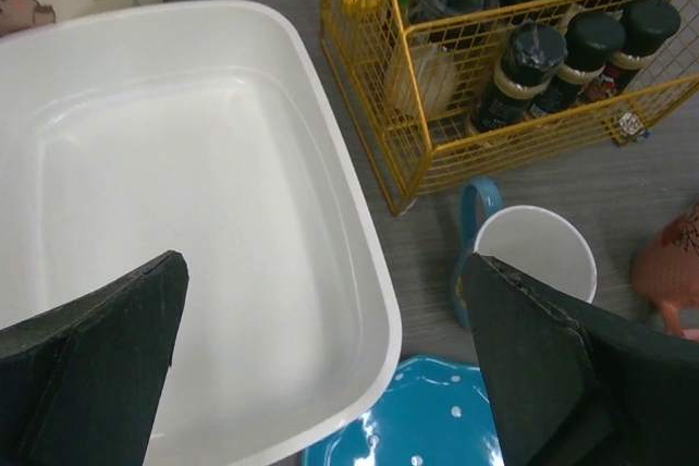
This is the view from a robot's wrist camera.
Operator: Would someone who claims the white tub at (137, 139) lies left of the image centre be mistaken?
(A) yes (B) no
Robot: B
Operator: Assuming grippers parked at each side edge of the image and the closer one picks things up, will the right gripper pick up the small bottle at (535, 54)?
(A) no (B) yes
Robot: B
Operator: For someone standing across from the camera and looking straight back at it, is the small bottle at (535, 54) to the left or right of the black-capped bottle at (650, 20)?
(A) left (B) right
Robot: B
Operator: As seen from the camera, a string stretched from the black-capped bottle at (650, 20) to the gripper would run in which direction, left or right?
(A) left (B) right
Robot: A
